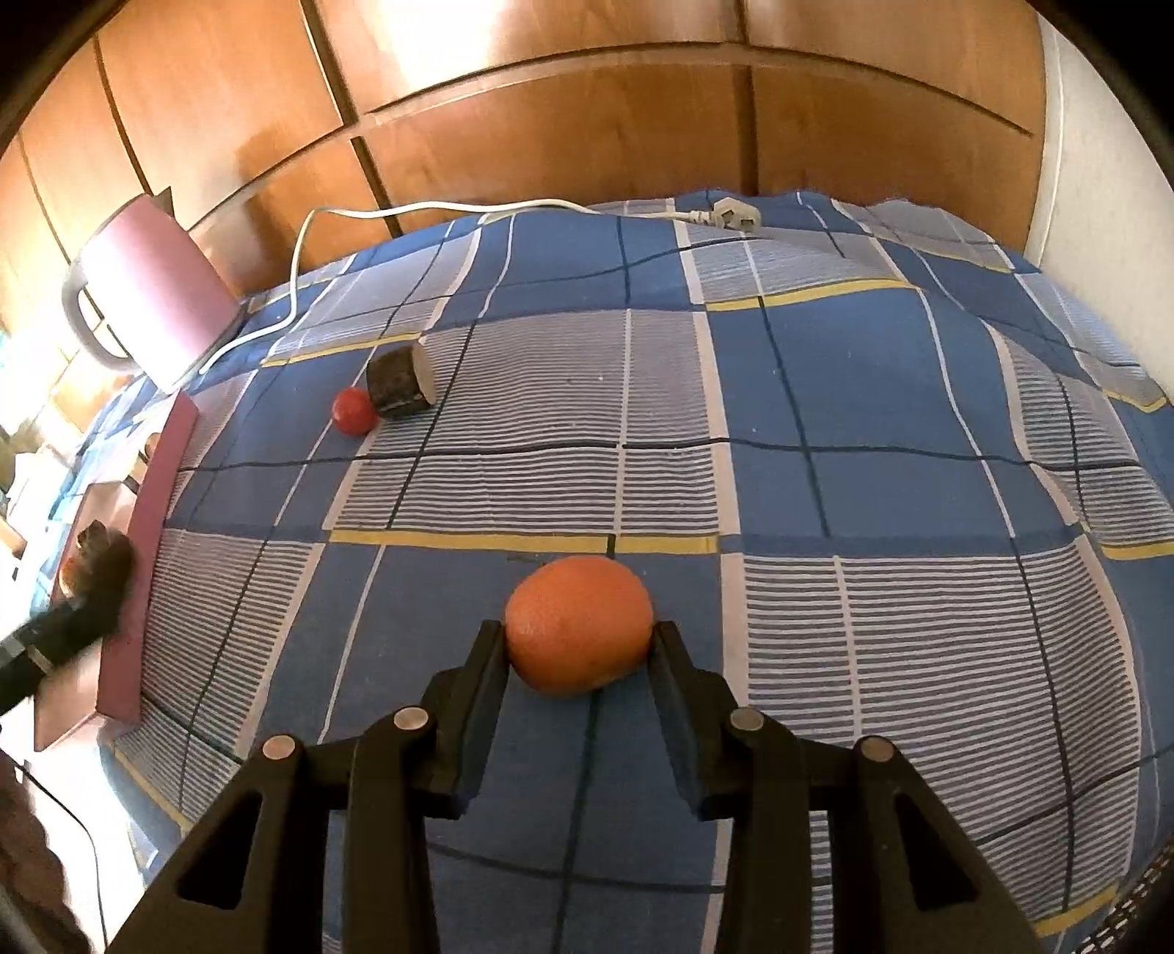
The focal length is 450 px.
(1) Is the sign of range_to(the orange @ (580, 614)) minus range_to(the red tomato @ (352, 412)) negative or positive? Answer in JSON.
Solution: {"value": "negative"}
(2) Cropping slivers off the image's upper edge, which object is lost sooner, the red tomato @ (352, 412) or the orange @ (580, 614)? Answer in JSON.
Solution: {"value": "the red tomato"}
(3) If this picture were rotated 180 degrees, would the orange @ (580, 614) end up to the right or left of the red tomato @ (352, 412)? Answer in JSON.
Solution: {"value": "left"}
(4) If a box is put right beside the orange @ (580, 614) on its right-hand side in the picture, is it horizontally closer to the red tomato @ (352, 412) than the orange @ (580, 614) is? Answer in JSON.
Solution: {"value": "no"}
